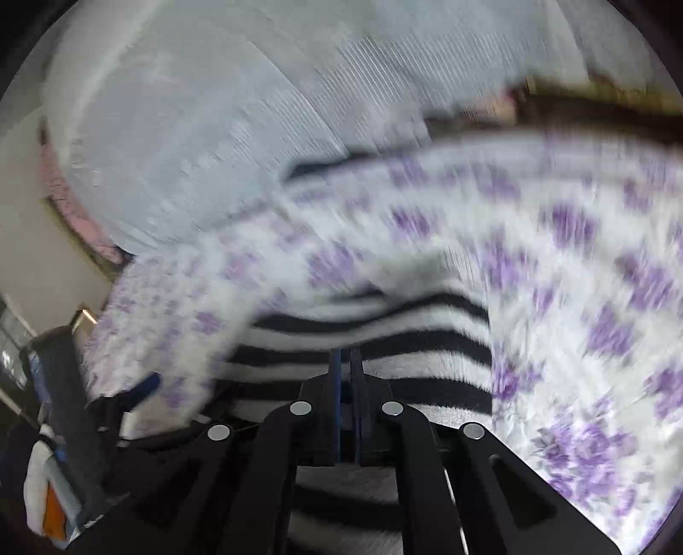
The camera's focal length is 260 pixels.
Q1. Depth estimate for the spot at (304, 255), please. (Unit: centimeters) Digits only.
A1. 29.9

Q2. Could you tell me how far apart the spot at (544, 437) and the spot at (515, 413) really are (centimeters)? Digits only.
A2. 2.4

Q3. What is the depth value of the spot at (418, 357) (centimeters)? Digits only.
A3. 12.4

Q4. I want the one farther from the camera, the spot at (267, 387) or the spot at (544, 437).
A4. spot at (267, 387)

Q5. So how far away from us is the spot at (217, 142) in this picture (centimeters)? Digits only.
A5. 43.8

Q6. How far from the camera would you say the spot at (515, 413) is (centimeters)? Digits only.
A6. 11.1

